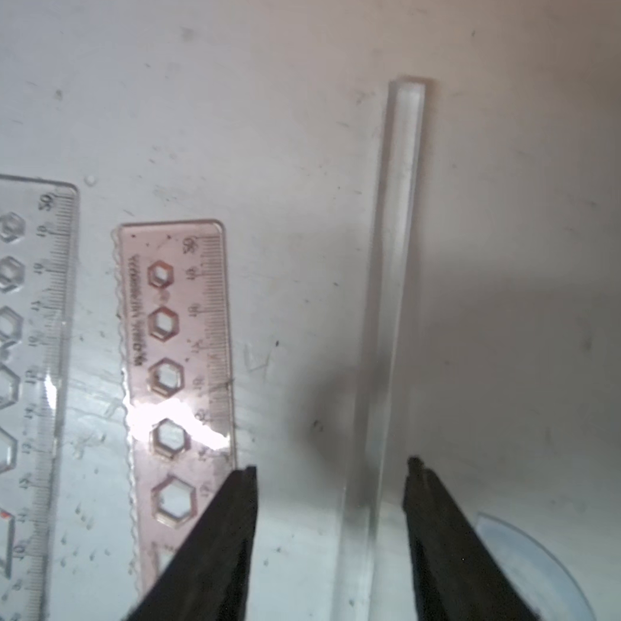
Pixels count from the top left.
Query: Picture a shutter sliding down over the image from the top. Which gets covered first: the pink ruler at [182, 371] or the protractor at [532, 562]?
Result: The pink ruler.
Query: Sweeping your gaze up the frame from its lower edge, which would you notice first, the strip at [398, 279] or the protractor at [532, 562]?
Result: The protractor.
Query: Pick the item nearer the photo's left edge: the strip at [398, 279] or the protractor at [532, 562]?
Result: The strip.
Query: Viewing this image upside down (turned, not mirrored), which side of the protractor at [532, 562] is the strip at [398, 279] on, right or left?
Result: Right.
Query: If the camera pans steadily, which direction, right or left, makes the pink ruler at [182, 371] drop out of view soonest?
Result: Right.
